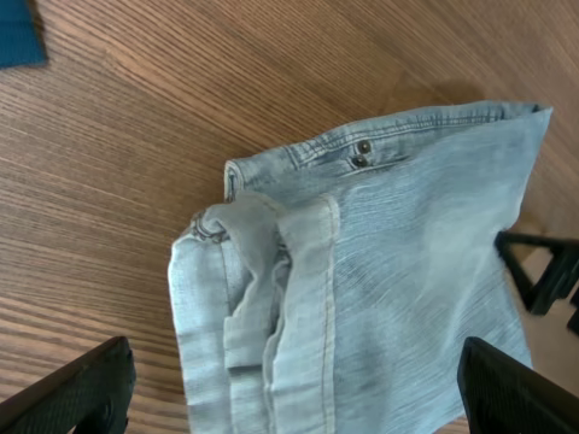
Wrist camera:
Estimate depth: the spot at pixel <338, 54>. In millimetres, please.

246 mm, roughly.

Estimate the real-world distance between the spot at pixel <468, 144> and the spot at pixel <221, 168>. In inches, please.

I get 7.0 in.

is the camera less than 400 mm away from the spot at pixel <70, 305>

yes

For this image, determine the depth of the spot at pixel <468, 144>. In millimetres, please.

Looks like 280 mm.

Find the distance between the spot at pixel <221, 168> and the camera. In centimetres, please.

Roughly 22.7 cm from the viewpoint.

